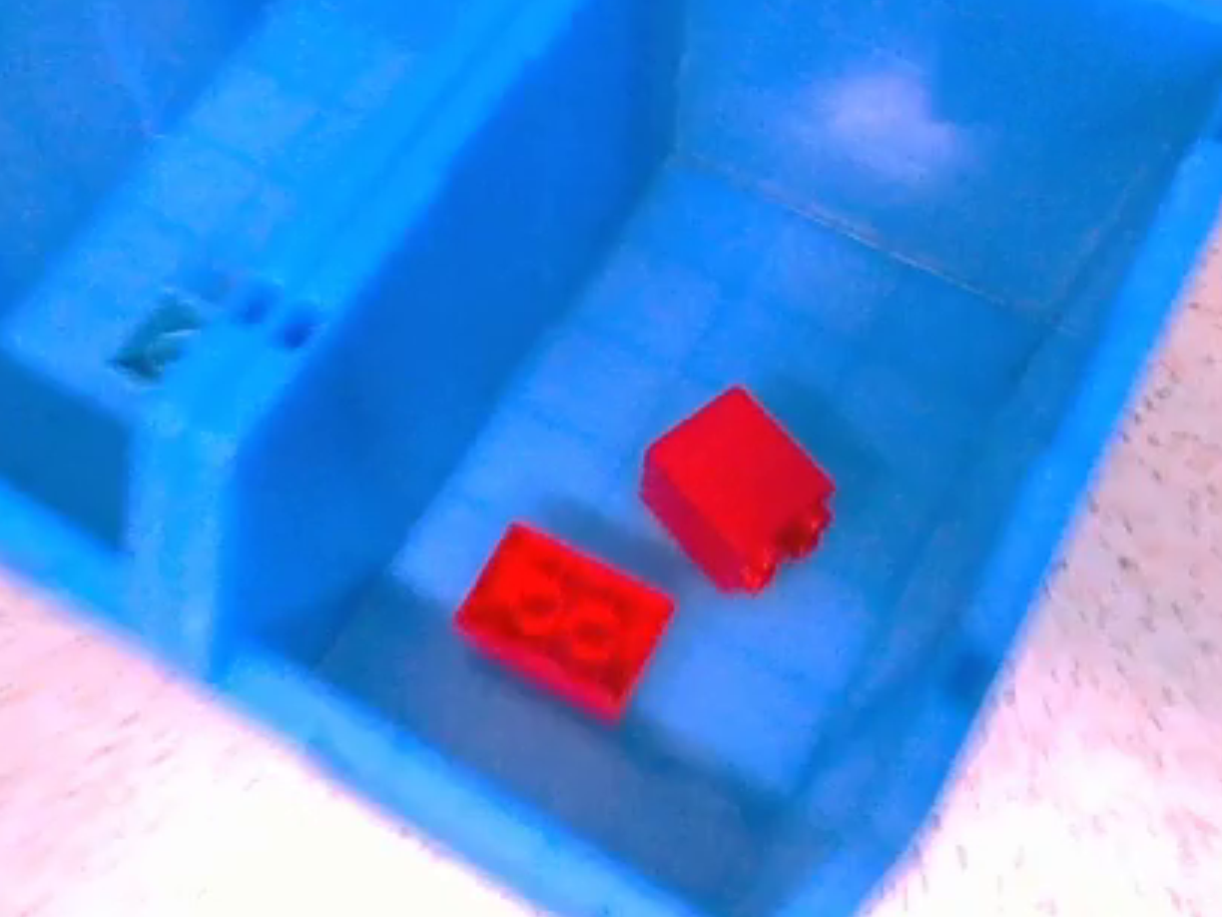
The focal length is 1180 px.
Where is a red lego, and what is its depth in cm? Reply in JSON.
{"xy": [732, 486], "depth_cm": 29.9}
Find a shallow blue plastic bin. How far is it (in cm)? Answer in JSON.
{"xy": [792, 121], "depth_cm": 33.2}
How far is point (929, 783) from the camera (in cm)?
19.4
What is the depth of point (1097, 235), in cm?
30.2
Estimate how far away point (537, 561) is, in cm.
30.3
